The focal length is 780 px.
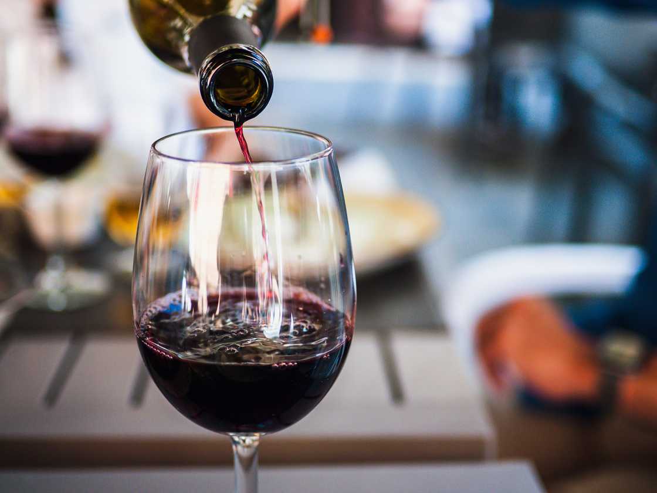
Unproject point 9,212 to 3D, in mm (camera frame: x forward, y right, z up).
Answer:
(1097, -450, 48)

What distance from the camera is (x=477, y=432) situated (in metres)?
0.69

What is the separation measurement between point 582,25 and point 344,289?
17.9ft

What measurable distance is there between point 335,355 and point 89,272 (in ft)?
2.11

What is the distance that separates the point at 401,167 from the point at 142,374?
4.04 m

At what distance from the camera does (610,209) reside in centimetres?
374

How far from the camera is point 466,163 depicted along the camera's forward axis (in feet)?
16.1

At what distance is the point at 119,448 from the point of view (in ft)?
2.18

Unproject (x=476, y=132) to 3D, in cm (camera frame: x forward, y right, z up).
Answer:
(517, 98, 76)

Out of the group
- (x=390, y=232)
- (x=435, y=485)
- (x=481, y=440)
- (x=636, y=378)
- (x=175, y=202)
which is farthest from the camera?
(x=636, y=378)

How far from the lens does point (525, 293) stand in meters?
1.69

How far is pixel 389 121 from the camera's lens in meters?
5.77

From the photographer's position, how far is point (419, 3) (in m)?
5.66

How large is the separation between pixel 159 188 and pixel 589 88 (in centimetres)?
362

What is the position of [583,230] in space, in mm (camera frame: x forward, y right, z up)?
(3455, 1132, 72)

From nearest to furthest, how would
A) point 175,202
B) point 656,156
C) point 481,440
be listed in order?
1. point 175,202
2. point 481,440
3. point 656,156

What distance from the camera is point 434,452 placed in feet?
2.23

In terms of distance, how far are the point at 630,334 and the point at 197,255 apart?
1293mm

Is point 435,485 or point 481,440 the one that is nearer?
point 435,485

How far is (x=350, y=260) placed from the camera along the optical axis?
0.47m

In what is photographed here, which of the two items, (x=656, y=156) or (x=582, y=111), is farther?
(x=582, y=111)

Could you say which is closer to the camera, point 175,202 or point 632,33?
point 175,202

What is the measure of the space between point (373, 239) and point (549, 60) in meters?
4.68
